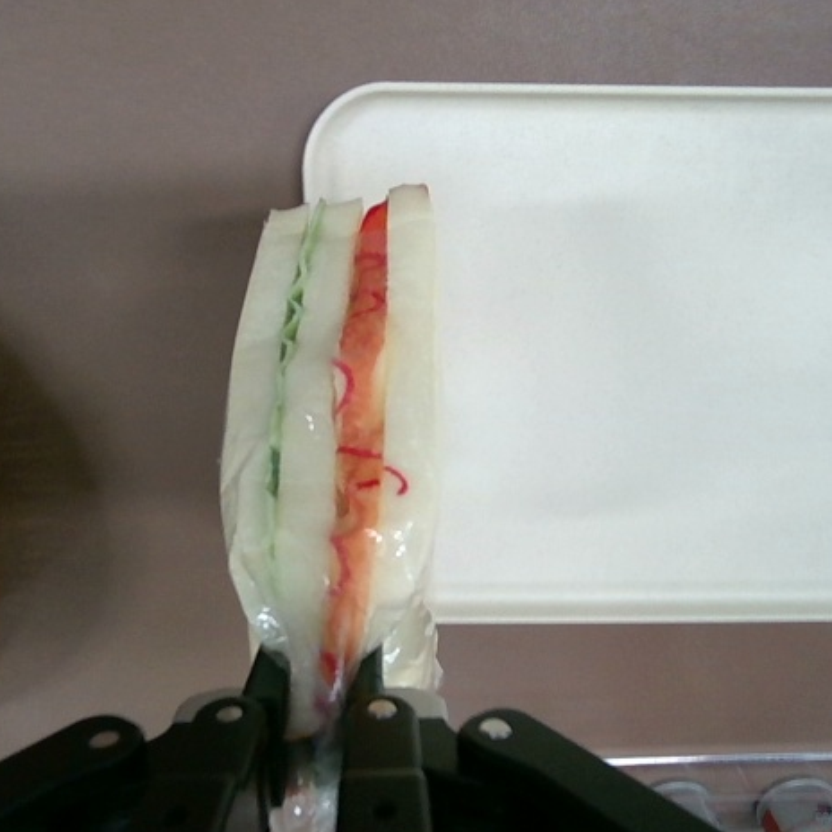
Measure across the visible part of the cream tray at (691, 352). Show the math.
Actual span ≈ 27.4 cm
Edge pixels: (641, 86), (641, 621)
Span in pixels = 621 - 86 = 535 px
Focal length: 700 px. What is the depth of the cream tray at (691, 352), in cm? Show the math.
Depth = focal length * actual span / span in pixels = 700 * 27.4 / 535 = 35.9 cm
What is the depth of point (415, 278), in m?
0.17
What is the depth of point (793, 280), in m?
0.32
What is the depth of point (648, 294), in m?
0.32
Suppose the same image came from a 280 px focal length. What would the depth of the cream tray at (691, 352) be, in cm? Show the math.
Depth = focal length * actual span / span in pixels = 280 * 27.4 / 535 = 14.3 cm
